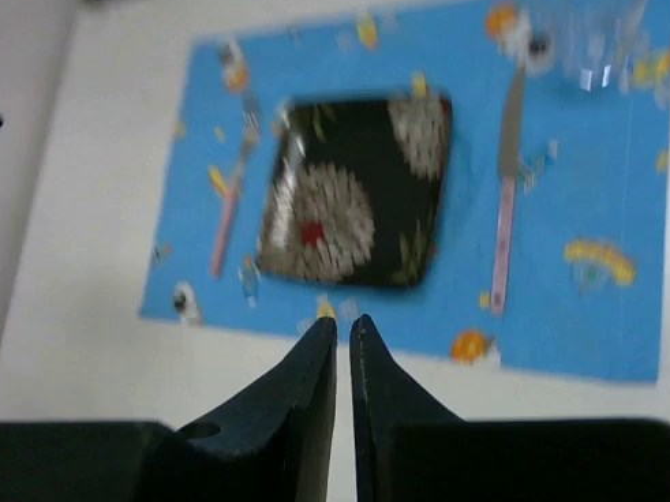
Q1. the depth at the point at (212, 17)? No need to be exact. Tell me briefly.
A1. In camera coordinates, the point at (212, 17) has a depth of 74 centimeters.

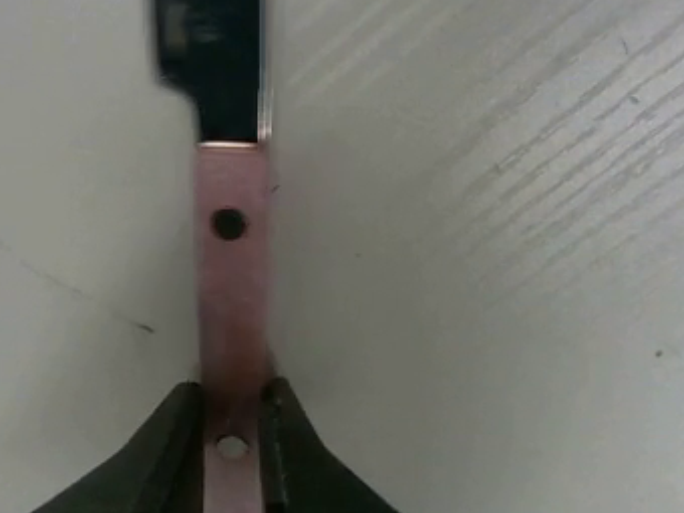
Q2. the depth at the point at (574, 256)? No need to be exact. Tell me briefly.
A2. In camera coordinates, the point at (574, 256) has a depth of 14 centimeters.

